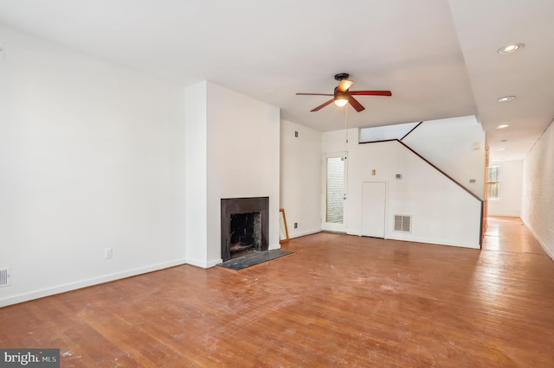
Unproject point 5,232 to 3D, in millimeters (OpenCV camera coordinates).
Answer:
(-2851, 514, 2854)

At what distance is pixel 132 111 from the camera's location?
3869mm

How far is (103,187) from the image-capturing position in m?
3.57

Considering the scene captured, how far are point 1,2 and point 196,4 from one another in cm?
178

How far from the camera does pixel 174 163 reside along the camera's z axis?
4.39 metres

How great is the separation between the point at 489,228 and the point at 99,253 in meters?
10.4

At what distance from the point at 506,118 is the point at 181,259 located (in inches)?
255

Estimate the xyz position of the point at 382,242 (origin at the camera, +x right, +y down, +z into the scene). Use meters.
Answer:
(2.49, 1.38, 6.43)

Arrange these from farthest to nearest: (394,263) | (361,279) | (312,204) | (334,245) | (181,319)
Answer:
(312,204) > (334,245) > (394,263) > (361,279) > (181,319)

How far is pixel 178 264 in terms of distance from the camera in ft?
14.5

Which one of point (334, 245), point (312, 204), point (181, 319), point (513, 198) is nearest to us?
point (181, 319)

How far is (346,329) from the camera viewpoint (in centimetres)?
245

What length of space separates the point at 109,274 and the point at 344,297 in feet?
10.1

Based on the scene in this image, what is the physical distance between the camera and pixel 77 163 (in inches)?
132

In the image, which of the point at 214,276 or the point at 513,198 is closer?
the point at 214,276

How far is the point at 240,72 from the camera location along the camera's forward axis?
12.7 ft

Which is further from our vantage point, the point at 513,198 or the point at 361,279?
the point at 513,198

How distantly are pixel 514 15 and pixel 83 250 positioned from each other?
16.0 feet

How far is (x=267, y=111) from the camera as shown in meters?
5.39

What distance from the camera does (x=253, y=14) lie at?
2574 millimetres

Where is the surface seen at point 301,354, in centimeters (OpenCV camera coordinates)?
(19, 131, 208)

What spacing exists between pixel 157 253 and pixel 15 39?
3078mm

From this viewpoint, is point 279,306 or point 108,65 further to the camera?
point 108,65
